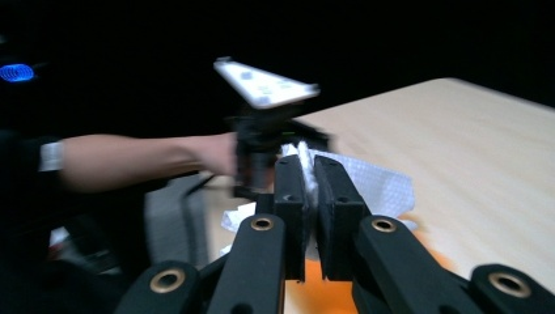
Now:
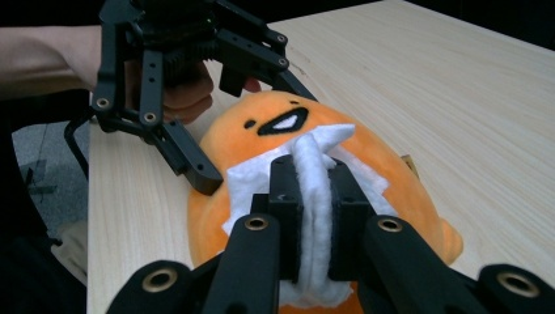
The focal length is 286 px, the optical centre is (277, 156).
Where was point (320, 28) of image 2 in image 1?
[374, 110]
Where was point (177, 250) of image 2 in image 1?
hidden
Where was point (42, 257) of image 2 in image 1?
hidden
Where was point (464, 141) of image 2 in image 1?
[502, 215]
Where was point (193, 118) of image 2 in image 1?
hidden
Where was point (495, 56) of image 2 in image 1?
[539, 133]
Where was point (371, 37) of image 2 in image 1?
[419, 117]
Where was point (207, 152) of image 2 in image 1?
hidden
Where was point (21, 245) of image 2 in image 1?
hidden
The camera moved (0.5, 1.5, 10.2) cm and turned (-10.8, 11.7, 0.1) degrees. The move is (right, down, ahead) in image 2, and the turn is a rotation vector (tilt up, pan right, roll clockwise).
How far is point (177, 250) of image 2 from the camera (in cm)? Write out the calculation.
Same point in image 1: hidden, so can't triangulate
Depth by eye ≈ 20.1 cm
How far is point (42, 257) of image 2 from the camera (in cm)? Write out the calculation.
Same point in image 1: hidden, so can't triangulate
Depth by eye ≈ 29.1 cm
